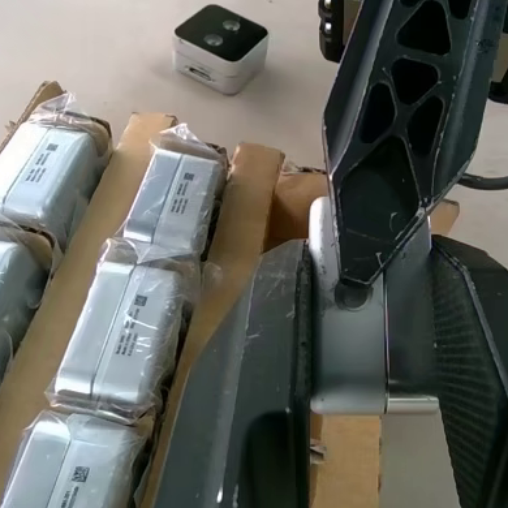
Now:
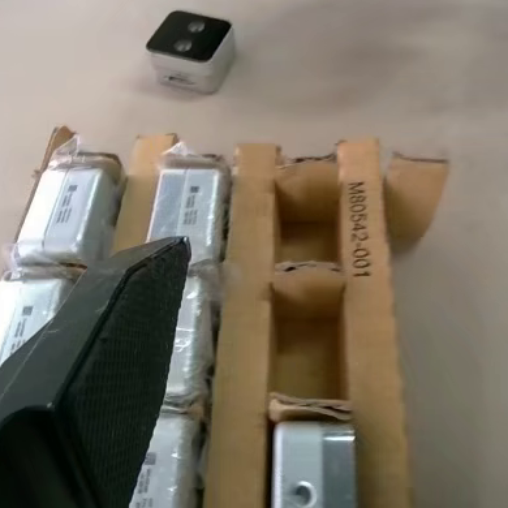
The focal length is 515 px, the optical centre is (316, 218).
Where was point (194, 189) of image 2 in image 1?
[189, 176]
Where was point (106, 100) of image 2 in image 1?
[116, 73]
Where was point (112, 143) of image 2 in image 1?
[108, 115]
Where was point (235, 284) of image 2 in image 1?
[210, 293]
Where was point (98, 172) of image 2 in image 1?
[84, 137]
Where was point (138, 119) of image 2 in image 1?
[145, 100]
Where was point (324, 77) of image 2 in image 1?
hidden
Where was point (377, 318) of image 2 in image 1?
hidden
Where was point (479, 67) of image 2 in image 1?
[505, 136]
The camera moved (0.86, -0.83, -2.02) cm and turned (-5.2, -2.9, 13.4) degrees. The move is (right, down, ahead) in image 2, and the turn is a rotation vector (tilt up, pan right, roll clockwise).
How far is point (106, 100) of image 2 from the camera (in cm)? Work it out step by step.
Same point in image 1: (116, 73)
Lens distortion: small
Without the rotation = (116, 73) rotated by (5.2, 2.9, -13.4) degrees = (107, 73)
Disparity in y = 73 - 100 = -27 px
Pixels from centre = 73 - 218 = -145 px
Depth = (focal length * move down - pixels from centre * move ahead) / disparity = (515 * (-0.83) - (-145) * (-2.02)) / (-27) = (-427.45 - 292.9) / (-27) = -720.35 / (-27) = 26.7 cm
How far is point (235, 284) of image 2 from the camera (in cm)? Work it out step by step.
Same point in image 1: (210, 293)
Lens distortion: small
Without the rotation = (210, 293) rotated by (5.2, 2.9, -13.4) degrees = (252, 265)
Disparity in y = 265 - 284 = -19 px
Pixels from centre = 265 - 218 = 47 px
Depth = (focal length * move down - pixels from centre * move ahead) / disparity = (515 * (-0.83) - 47 * (-2.02)) / (-19) = (-427.45 - (-94.94)) / (-19) = -332.51 / (-19) = 17.5 cm
